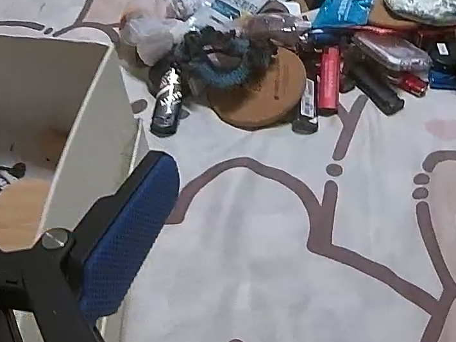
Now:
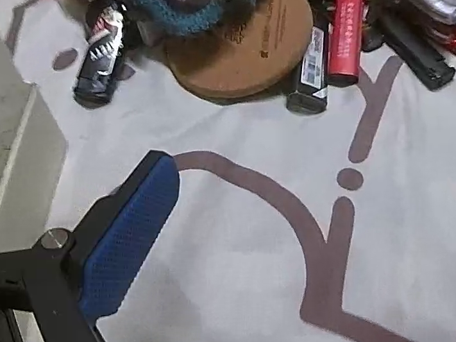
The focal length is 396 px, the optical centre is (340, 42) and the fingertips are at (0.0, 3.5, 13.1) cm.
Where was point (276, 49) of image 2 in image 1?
[283, 94]
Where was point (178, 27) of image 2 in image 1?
[220, 82]
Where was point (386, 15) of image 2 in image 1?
[356, 67]
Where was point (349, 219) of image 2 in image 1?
[334, 193]
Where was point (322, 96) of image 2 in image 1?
[315, 122]
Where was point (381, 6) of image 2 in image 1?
[352, 61]
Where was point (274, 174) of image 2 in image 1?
[287, 169]
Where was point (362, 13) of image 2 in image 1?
[339, 67]
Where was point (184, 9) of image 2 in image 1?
[222, 70]
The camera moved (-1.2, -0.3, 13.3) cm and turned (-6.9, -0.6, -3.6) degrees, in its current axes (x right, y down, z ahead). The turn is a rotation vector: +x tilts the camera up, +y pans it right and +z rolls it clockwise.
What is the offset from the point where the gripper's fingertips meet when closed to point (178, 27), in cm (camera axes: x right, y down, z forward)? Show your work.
Same point in image 1: (220, 82)
Lens distortion: too large to triangulate
Estimated depth ≈ 21.9 cm
Right of the camera ≈ -9.5 cm
Down from the camera ≈ -0.9 cm
From the fingertips = (right, down, depth) - fingertips = (-9.5, -0.9, 21.9) - (0.0, 3.5, 13.1) = (-9.5, -4.4, 8.8) cm
If I closed now, would that point be between the fingertips? no
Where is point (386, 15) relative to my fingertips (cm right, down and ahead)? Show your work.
Same point in image 1: (356, 67)
Lens distortion: small
Without the rotation = (356, 67) rotated by (6.9, 0.6, 3.6) degrees = (360, 20)
Shift in x = 360 - 386 = -26 px
Pixels from centre = 360 - 340 = 20 px
Depth = (focal length * move right - pixels from centre * move ahead) / shift = (396 * (-1.2) - 20 * 13.3) / (-26) = (-475.2 - 266) / (-26) = -741.2 / (-26) = 28.5 cm
Right of the camera = (x - centre x) * depth / focal length = (386 - 340) * 28.5 / 396 = 3.3 cm
Down from the camera = (y - centre y) * depth / focal length = (15 - 42) * 28.5 / 396 = -1.9 cm
From the fingertips = (right, down, depth) - fingertips = (3.3, -1.9, 28.5) - (0.0, 3.5, 13.1) = (3.3, -5.4, 15.4) cm
If I closed now, would that point be between the fingertips? no
